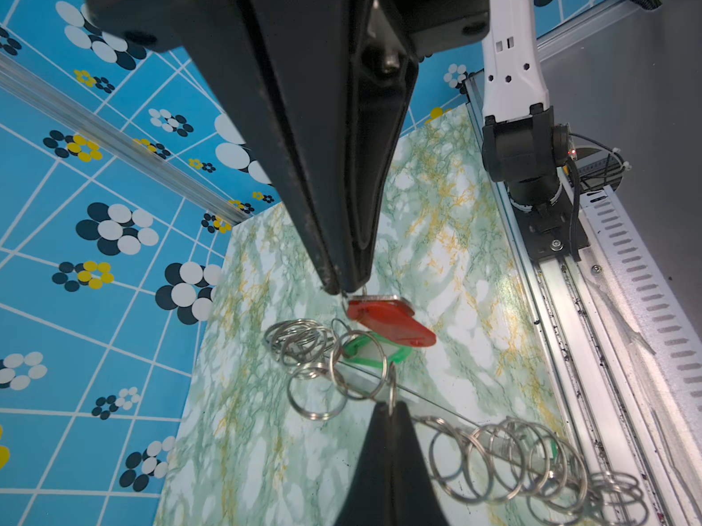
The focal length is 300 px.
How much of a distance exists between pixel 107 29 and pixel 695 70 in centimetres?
60.2

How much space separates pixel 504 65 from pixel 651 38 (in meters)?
0.34

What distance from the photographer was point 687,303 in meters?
0.26

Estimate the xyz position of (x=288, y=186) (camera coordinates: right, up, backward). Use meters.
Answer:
(-0.016, 0.020, -0.083)

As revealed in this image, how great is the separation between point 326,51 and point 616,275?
0.40 m

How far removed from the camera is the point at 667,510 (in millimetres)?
231

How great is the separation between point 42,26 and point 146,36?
74.3cm

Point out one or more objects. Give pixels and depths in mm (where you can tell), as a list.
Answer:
- green tag (375, 352)
- keyring (443, 428)
- aluminium rail (557, 316): 334 mm
- red-tagged key (393, 324): 115 mm

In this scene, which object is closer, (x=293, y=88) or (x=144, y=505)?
(x=293, y=88)

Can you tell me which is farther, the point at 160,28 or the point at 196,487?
the point at 196,487

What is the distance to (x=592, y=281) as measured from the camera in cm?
31.8

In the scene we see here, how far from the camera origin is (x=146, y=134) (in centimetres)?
74.0

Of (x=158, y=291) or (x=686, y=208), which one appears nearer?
(x=686, y=208)

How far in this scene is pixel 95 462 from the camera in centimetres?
60.5

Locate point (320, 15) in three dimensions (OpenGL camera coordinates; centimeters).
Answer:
(-0.6, 4.7, -5.9)

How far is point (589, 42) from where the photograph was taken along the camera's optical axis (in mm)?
440

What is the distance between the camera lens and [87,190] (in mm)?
690

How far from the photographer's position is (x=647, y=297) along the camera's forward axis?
0.928 ft
